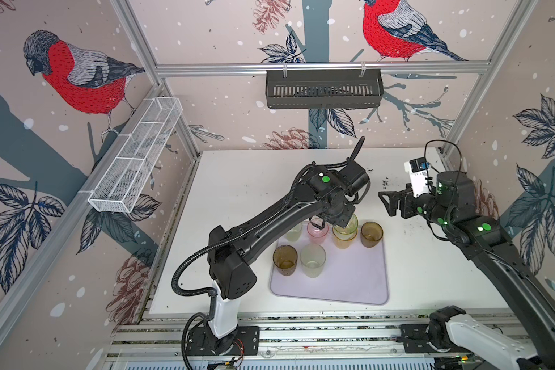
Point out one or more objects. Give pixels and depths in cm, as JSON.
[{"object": "tall pale green glass", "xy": [312, 255], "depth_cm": 81.4}, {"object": "dark amber textured glass", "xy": [372, 232], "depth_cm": 91.8}, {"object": "olive amber textured glass", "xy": [285, 259], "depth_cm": 87.5}, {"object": "lavender plastic tray", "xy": [355, 274], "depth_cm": 86.5}]
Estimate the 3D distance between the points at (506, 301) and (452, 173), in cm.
24.9
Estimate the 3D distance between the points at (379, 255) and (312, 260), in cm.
23.4
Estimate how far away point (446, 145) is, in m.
1.226
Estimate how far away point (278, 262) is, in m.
0.892
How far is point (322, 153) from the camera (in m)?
1.214
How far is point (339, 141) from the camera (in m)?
1.234
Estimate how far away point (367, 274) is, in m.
0.860
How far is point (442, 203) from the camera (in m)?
0.557
